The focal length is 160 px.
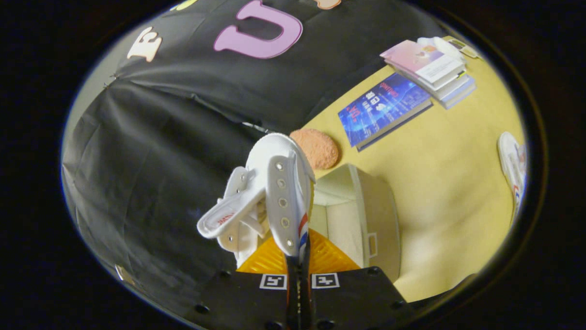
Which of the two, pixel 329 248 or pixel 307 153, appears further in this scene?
pixel 307 153

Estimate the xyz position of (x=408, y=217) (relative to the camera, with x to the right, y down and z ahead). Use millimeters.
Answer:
(238, 121, 246)

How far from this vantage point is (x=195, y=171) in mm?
552

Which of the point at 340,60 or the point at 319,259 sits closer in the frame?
the point at 319,259

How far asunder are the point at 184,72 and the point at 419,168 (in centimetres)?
94.4

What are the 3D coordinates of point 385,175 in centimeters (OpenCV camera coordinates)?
(21.7, 2.6, 32.8)

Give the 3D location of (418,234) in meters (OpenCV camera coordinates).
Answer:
(0.249, 0.156, 0.213)

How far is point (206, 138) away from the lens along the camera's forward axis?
62.9cm

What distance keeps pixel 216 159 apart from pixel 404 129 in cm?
67.8

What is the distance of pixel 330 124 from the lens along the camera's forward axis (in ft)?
1.84

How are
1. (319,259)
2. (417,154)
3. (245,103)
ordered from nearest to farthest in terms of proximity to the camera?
(319,259)
(417,154)
(245,103)

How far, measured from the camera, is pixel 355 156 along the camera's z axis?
0.42 m

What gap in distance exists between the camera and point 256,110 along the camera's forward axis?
71.1 centimetres

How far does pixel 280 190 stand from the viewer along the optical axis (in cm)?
11.7

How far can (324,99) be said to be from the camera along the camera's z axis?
2.215 ft

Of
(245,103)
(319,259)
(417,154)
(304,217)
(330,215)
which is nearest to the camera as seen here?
(319,259)

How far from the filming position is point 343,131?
0.49 metres

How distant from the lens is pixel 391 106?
1.071ft

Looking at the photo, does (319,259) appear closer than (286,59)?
Yes

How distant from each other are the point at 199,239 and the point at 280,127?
0.71 meters

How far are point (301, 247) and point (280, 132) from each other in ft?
2.58

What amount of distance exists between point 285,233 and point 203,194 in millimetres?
559

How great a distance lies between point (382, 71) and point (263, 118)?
1.959ft
